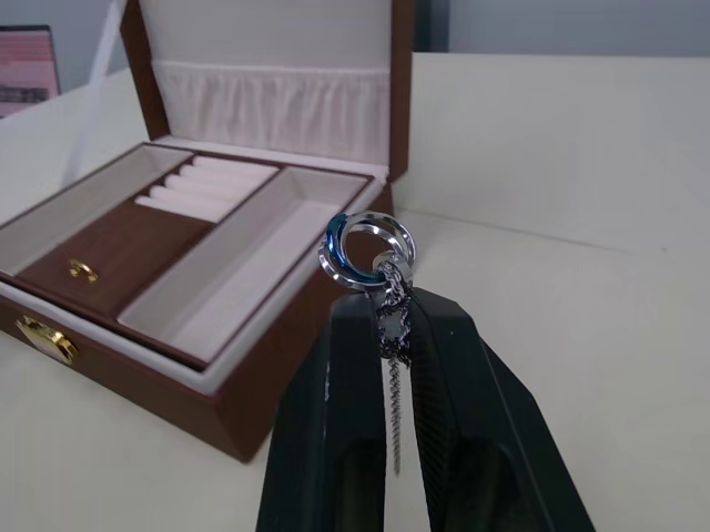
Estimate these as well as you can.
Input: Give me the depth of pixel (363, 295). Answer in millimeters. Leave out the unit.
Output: 86
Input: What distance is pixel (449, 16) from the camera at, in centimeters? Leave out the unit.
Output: 81.3
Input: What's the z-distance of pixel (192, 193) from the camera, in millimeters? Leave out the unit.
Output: 290
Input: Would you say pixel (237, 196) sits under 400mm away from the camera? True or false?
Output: True.
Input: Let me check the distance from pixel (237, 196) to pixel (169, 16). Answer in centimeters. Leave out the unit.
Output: 16.1
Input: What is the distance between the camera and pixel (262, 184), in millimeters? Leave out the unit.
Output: 280
